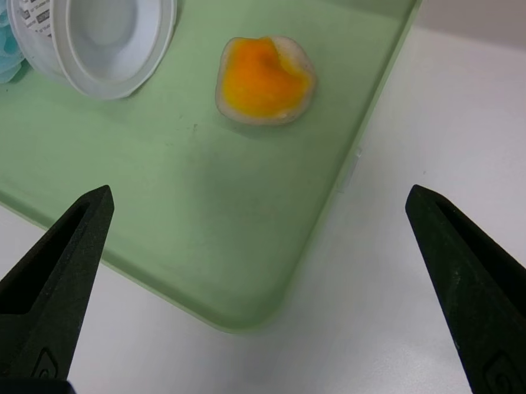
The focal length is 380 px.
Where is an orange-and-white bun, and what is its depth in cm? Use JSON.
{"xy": [265, 78], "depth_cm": 22.1}
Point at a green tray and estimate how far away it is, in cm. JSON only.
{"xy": [223, 184], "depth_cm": 26.2}
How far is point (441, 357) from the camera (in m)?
0.212
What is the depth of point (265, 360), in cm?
24.0
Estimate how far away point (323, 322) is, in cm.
23.3
